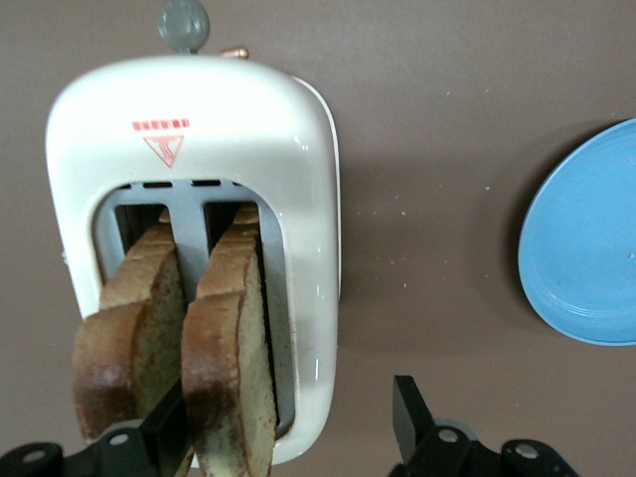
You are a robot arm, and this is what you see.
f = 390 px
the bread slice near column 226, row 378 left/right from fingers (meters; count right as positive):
-0.02
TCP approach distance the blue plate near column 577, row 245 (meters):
0.17
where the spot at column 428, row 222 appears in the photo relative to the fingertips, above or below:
above
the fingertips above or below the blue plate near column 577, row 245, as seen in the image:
below
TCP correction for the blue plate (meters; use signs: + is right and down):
(0.23, -0.04)
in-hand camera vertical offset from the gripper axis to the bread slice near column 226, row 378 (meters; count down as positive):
-0.02
